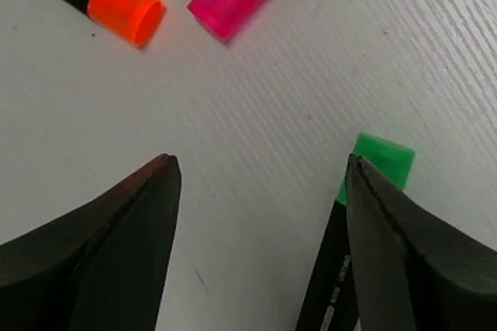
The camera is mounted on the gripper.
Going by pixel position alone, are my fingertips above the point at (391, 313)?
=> Yes.
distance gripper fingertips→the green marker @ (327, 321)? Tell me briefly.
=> It's 0.127 m.
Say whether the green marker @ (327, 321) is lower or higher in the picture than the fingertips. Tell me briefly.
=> In the picture, the green marker @ (327, 321) appears lower than the fingertips.
